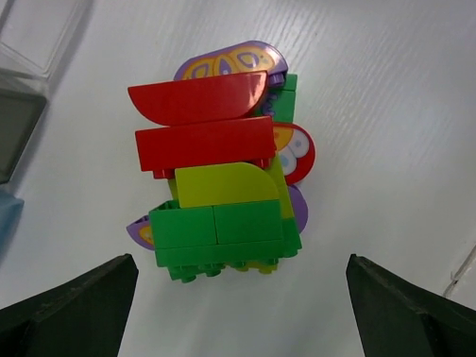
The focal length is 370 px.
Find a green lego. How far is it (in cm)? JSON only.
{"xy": [251, 221], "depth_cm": 17.5}
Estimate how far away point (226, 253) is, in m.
0.179
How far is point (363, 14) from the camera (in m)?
0.239
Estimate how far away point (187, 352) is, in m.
0.296
